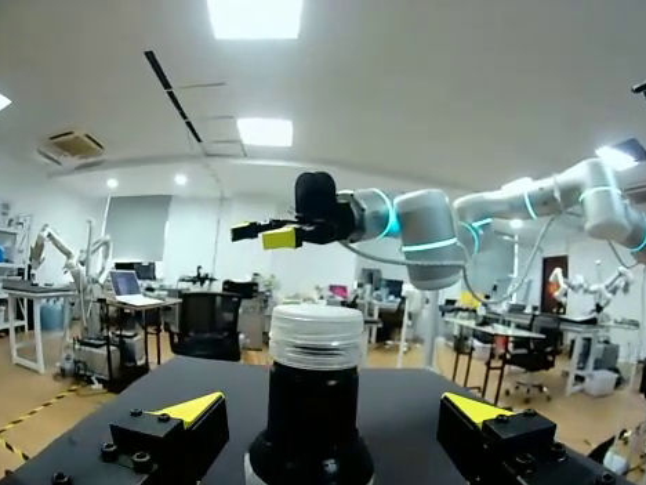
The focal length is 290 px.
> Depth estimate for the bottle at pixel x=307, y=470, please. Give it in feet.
0.3
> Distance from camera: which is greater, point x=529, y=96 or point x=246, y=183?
point x=246, y=183
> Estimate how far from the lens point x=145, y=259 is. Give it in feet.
14.5
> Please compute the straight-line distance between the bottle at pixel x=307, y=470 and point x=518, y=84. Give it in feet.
8.2
